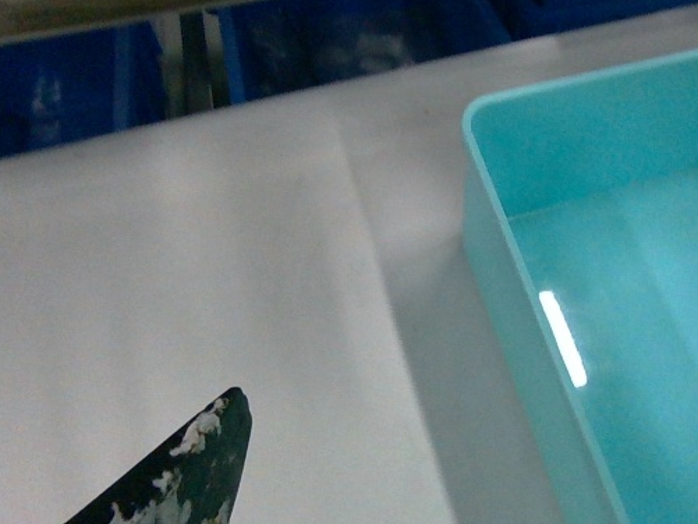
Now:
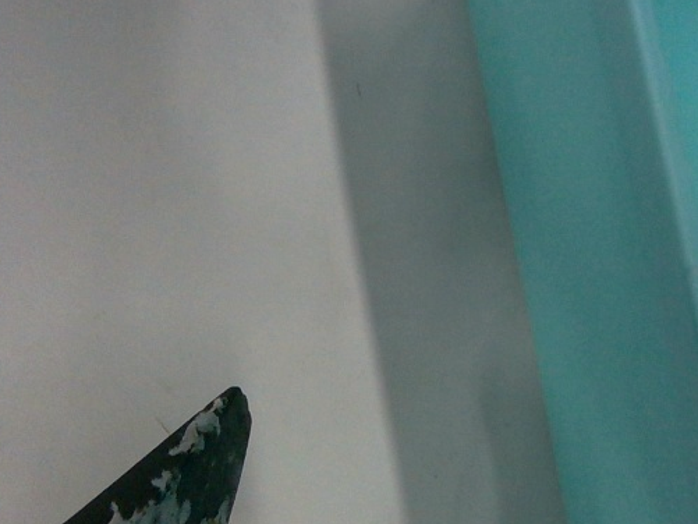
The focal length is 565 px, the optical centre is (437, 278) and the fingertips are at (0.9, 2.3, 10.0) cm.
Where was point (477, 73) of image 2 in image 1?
[484, 312]
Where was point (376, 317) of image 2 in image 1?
[448, 471]
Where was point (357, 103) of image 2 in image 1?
[415, 337]
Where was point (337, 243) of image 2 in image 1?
[416, 427]
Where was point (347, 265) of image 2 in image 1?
[425, 440]
